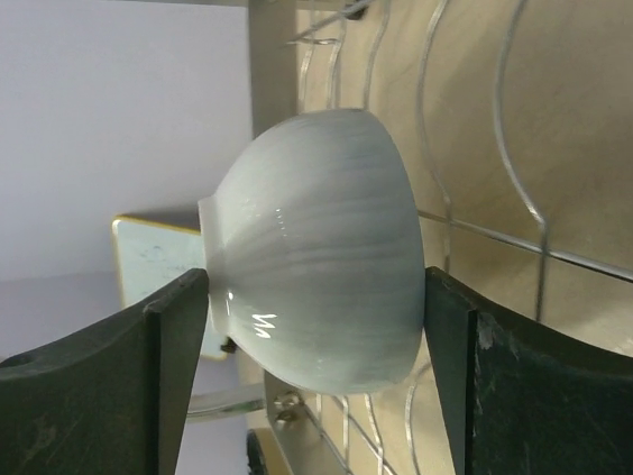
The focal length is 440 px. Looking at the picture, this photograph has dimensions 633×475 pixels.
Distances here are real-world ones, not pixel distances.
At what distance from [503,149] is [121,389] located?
0.16m

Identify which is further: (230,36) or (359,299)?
(230,36)

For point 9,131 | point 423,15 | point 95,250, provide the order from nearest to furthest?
1. point 423,15
2. point 9,131
3. point 95,250

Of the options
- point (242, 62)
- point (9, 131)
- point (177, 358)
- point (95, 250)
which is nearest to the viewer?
point (177, 358)

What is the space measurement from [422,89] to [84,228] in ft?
2.31

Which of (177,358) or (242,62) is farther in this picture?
(242,62)

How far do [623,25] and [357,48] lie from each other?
0.18 metres

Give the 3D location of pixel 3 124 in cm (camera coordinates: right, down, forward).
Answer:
(-35.8, -13.0, 49.7)

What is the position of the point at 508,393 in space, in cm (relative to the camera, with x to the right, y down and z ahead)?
(3.6, 2.9, 8.2)

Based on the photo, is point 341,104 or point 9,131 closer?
point 341,104

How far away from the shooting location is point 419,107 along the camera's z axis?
0.743 feet

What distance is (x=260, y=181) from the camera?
0.14 m

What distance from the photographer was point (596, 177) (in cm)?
14.3

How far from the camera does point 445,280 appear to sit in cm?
12.8

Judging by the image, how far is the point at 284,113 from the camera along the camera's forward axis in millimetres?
261

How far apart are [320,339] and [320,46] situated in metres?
0.28

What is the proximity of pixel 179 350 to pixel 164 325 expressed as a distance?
0.048 feet

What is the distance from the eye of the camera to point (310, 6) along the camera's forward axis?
260 mm

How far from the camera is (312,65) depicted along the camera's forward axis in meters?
0.36

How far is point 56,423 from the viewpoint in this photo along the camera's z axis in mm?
64

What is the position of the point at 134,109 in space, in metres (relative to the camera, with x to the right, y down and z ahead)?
(-0.215, -0.151, 0.514)

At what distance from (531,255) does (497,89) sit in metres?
0.07

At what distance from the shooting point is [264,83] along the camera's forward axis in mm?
252
